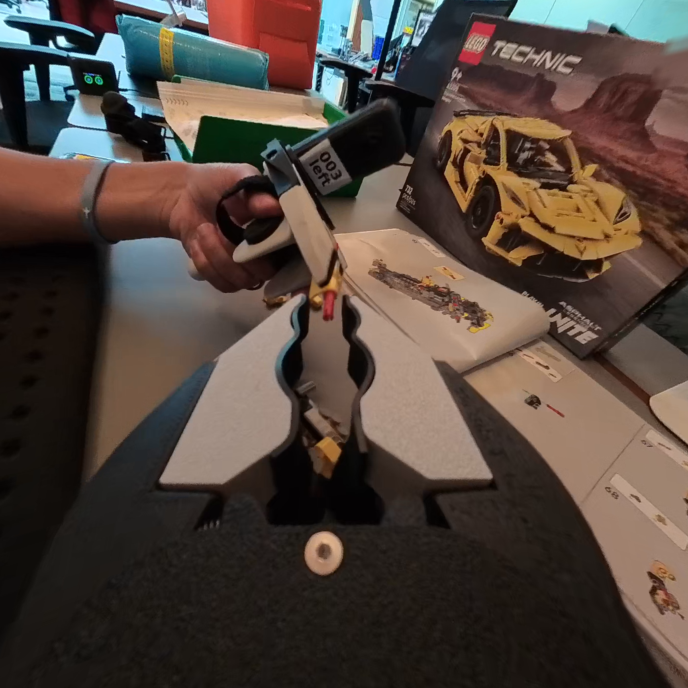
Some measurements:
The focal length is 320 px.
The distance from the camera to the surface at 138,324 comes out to 26.1 centimetres.
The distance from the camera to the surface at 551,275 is 39.1 centimetres.
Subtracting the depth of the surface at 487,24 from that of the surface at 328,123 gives 21.5 centimetres.
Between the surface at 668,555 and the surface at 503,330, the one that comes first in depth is the surface at 668,555.
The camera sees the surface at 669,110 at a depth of 28.8 centimetres.
